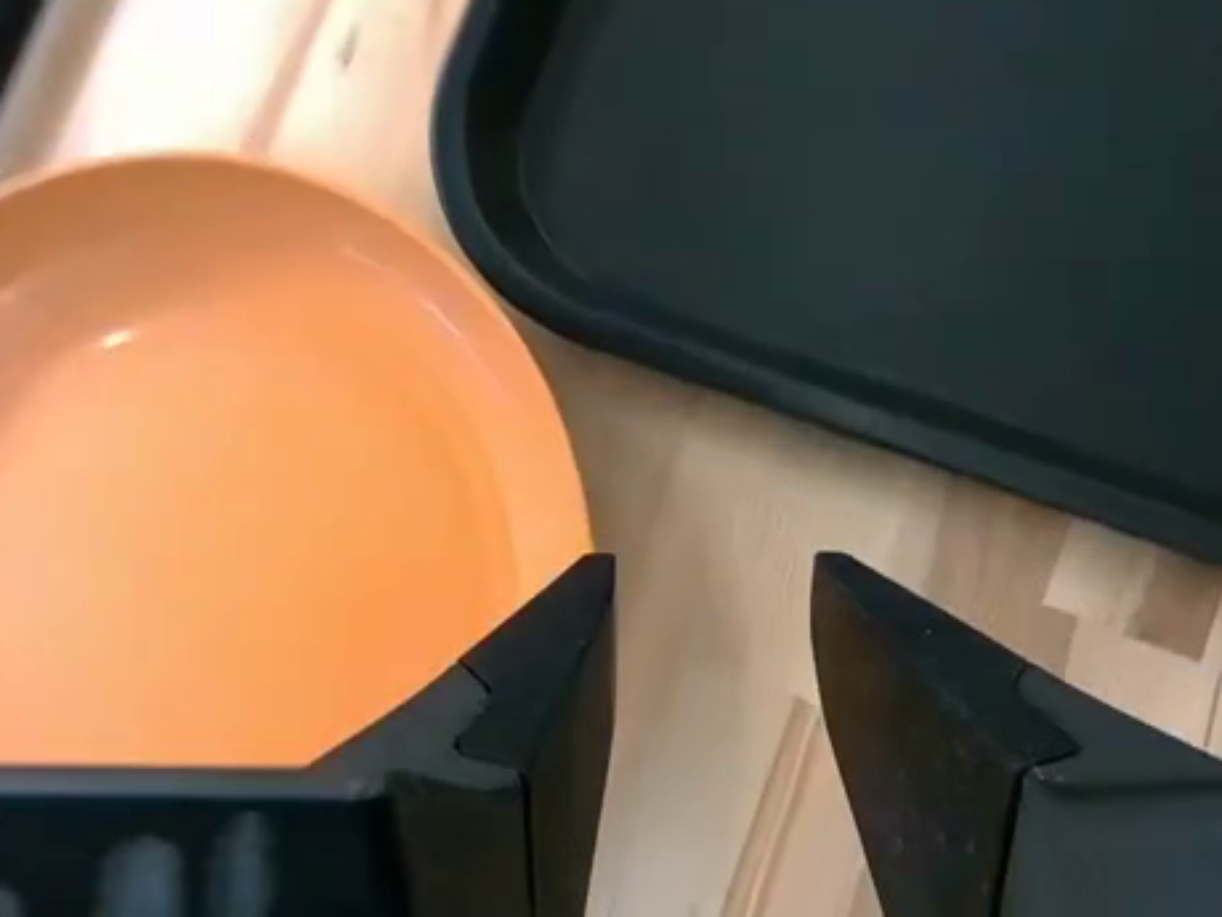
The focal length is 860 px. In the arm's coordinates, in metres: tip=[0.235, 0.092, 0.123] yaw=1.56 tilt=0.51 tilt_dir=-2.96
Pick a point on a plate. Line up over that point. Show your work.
Plate: pixel (163, 466)
Going straight down, the gripper lands at: (737, 587)
Offset right in the image ≈ -0.175 m
Offset up in the image ≈ 0.038 m
Image right, in the arm's axes = (cos(yaw), sin(yaw)) = (cos(1.56), sin(1.56)) = (0.011, 1.000)
Image up, in the arm's axes = (-sin(yaw), cos(yaw)) = (-1.000, 0.011)
Move = offset right · image right + offset up · image up = -0.175 · (0.011, 1.000) + 0.038 · (-1.000, 0.011) = (-0.040, -0.175) m
Goal = tip + move = (0.235, 0.092) + (-0.040, -0.175) = (0.195, -0.083) m
Distance to move = √((-0.040)² + (-0.175)²) = 0.180 m
Lined up before moving (within 0.02 m)? 0.180 ≥ 0.02, so no
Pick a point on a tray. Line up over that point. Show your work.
Tray: pixel (1013, 227)
Going straight down, the gripper lands at: (737, 587)
Offset right in the image ≈ 0.083 m
Offset up in the image ≈ 0.103 m
Image right, in the arm's axes = (cos(yaw), sin(yaw)) = (cos(1.56), sin(1.56)) = (0.011, 1.000)
Image up, in the arm's axes = (-sin(yaw), cos(yaw)) = (-1.000, 0.011)
Move = offset right · image right + offset up · image up = 0.083 · (0.011, 1.000) + 0.103 · (-1.000, 0.011) = (-0.102, 0.084) m
Goal = tip + move = (0.235, 0.092) + (-0.102, 0.084) = (0.133, 0.176) m
Distance to move = √((-0.102)² + 0.084²) = 0.132 m
Lined up before moving (within 0.02 m)? 0.132 ≥ 0.02, so no
